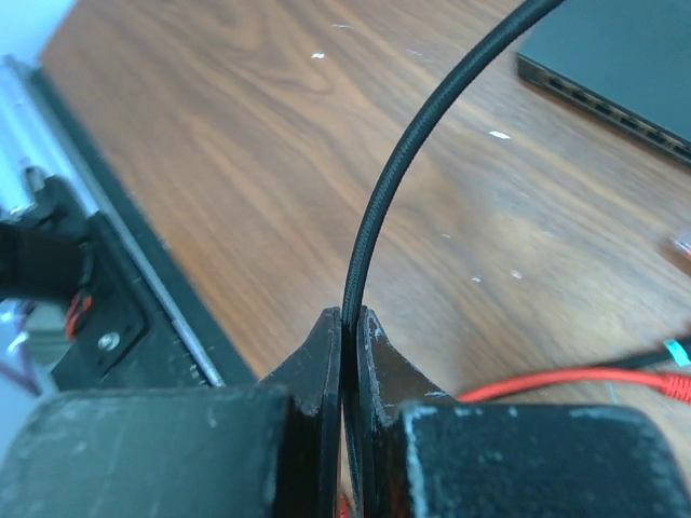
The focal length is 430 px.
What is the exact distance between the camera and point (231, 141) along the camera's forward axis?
338 millimetres

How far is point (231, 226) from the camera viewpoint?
326 millimetres

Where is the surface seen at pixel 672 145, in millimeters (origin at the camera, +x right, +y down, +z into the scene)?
(158, -60, 209)

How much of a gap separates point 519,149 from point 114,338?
334 mm

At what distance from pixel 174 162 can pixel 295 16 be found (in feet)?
0.51

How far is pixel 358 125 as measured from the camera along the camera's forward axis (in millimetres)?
294

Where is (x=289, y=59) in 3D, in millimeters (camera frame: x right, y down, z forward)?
(-50, -159, 326)

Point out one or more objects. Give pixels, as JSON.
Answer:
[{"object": "black cable", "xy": [378, 204]}]

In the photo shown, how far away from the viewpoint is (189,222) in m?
0.34

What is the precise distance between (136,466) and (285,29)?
0.36 metres

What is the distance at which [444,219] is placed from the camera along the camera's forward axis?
262 millimetres

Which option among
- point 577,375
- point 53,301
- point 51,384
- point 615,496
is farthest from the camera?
point 51,384

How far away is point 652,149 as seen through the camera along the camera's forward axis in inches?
8.74

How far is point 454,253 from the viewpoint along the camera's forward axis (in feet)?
0.84

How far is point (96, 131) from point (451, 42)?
1.122 ft

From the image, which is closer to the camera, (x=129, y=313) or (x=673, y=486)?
(x=673, y=486)

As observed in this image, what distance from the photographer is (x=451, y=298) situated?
25.4 centimetres
